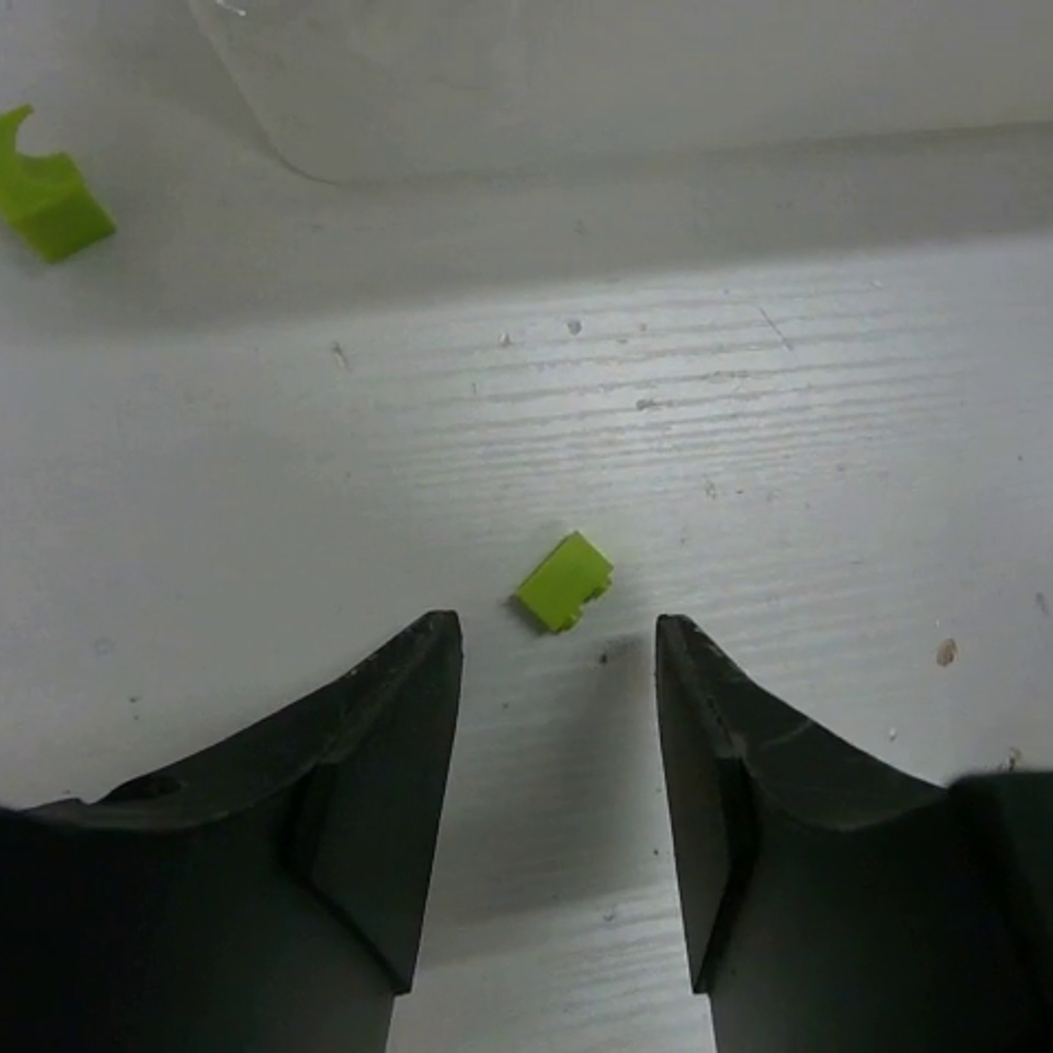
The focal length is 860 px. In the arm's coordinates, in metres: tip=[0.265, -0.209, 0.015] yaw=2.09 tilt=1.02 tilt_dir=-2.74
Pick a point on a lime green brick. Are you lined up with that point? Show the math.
Lime green brick: pixel (575, 575)
Where the gripper would land, going straight down: (566, 632)
Error right in the image ~ 0.002 m
Error up in the image ~ 0.010 m
Image right, in the arm's axes = (cos(yaw), sin(yaw)) = (cos(2.09), sin(2.09)) = (-0.496, 0.868)
Image up, in the arm's axes = (-sin(yaw), cos(yaw)) = (-0.868, -0.496)
Move = error right * image right + error up * image up = 0.002 * (-0.496, 0.868) + 0.010 * (-0.868, -0.496) = (-0.010, -0.003) m
New position = tip + move = (0.265, -0.209) + (-0.010, -0.003) = (0.255, -0.212) m
Distance to move = sqrt((-0.010)**2 + (-0.003)**2) = 0.010 m
Lined up (within 0.02 m)? 0.010 < 0.02, so yes
